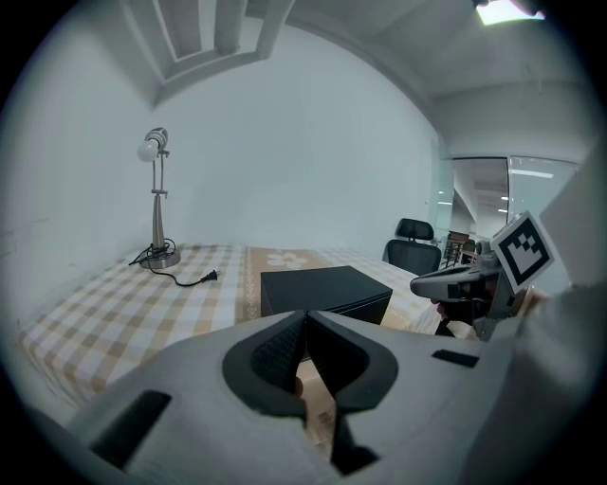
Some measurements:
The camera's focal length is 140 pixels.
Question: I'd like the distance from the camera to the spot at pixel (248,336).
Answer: 6.4 centimeters

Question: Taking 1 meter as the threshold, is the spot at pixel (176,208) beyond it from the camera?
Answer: no

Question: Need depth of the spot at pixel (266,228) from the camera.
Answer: 70.8 centimeters

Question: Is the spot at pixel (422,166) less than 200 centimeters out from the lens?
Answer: yes

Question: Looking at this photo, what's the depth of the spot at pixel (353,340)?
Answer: 6.2 centimeters

